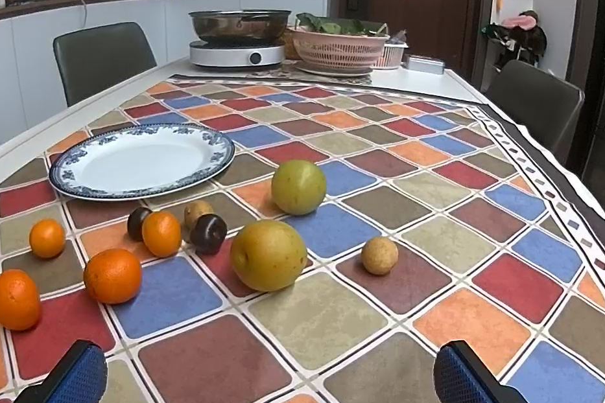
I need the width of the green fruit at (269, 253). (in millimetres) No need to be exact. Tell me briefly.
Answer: 47 mm, roughly.
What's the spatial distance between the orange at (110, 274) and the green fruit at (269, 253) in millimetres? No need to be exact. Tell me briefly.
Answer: Looks like 102 mm.
